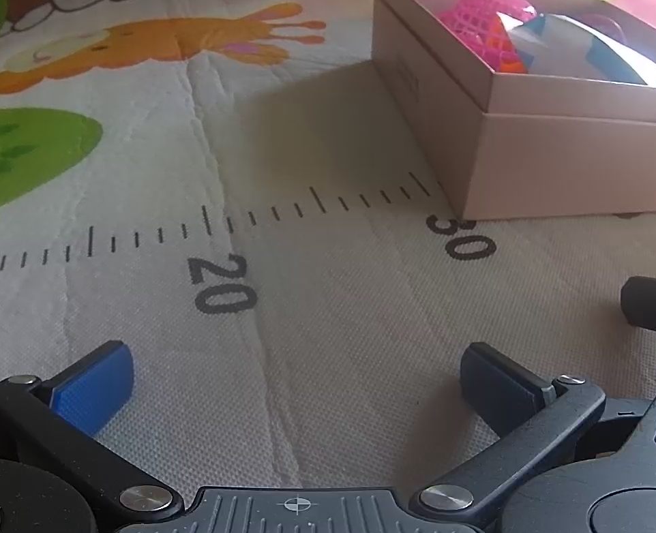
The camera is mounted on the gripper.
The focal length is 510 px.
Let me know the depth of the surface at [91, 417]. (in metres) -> 0.110 m.
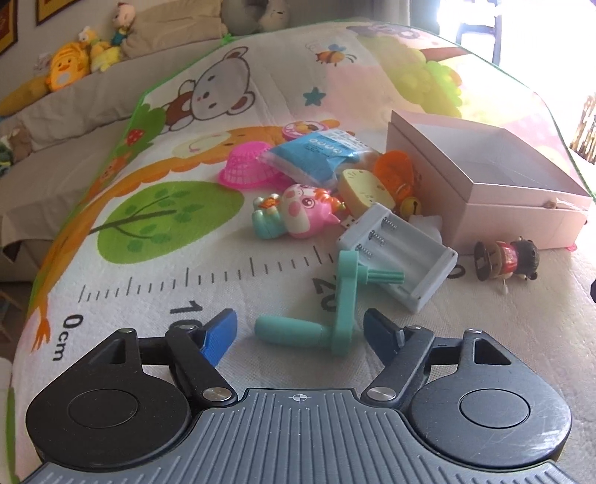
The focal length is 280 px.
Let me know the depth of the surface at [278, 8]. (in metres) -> 0.902 m.
